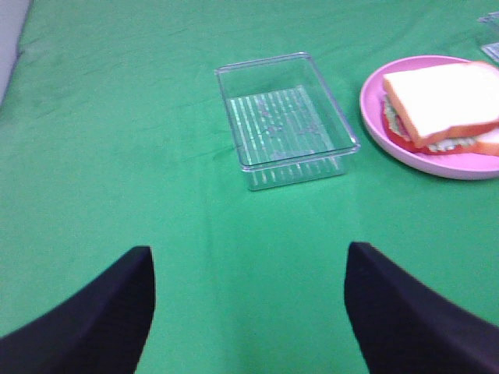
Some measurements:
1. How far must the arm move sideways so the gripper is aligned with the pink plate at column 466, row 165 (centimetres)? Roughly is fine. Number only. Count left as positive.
-26
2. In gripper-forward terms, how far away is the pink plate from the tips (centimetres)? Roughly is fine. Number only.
31
